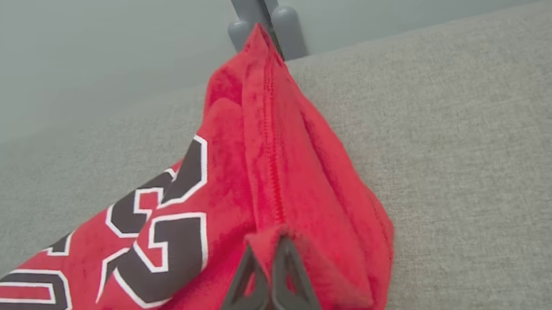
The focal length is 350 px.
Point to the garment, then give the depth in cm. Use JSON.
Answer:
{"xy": [165, 252], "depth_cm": 15.4}

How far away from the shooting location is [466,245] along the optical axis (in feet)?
0.509

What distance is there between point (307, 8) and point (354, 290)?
50.0cm

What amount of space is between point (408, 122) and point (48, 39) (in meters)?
0.634

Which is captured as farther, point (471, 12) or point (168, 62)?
point (168, 62)

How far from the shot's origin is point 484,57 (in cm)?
22.7

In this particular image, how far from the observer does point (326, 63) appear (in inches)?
11.06

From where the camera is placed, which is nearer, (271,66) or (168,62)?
(271,66)

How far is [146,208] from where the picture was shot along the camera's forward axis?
19.0 centimetres

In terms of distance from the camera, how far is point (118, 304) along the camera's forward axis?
0.148 m

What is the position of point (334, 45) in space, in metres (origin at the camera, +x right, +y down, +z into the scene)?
(0.092, -0.171, 0.597)

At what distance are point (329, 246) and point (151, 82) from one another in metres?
0.625

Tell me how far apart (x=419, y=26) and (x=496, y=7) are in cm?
10.1

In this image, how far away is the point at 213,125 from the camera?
0.613ft

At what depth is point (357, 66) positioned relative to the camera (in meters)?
0.261

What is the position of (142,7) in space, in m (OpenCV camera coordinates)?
(-0.201, -0.219, 0.565)

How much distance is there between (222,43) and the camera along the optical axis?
0.612 metres

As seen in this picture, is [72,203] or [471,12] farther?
[471,12]
